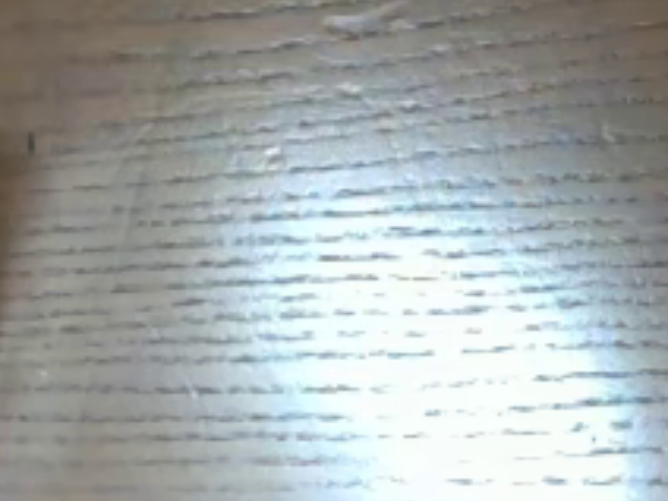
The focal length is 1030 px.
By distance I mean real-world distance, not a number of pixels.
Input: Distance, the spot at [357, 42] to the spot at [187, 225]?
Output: Around 0.044 meters
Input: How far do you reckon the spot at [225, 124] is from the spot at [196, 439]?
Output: Around 0.062 meters
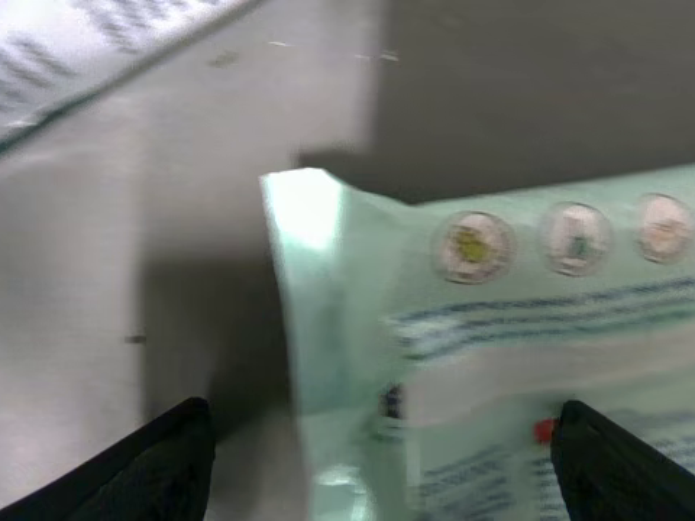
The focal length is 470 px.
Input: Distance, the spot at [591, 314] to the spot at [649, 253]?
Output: Around 0.018 meters
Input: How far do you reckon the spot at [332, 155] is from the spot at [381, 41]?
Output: Around 0.025 meters
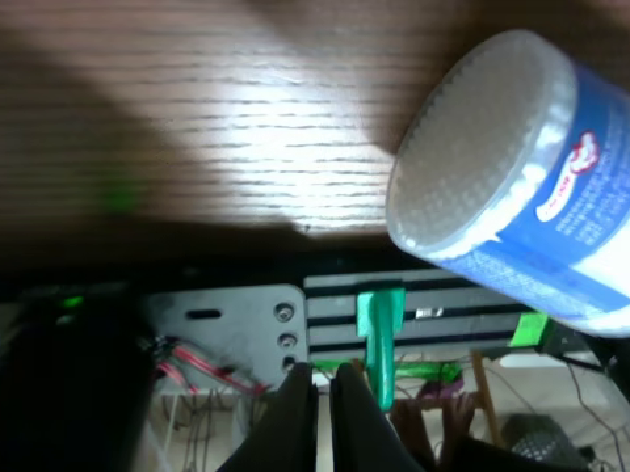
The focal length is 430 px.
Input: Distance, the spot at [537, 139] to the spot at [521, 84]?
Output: Around 0.019 meters
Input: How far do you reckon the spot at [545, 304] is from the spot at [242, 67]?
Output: Around 0.131 meters
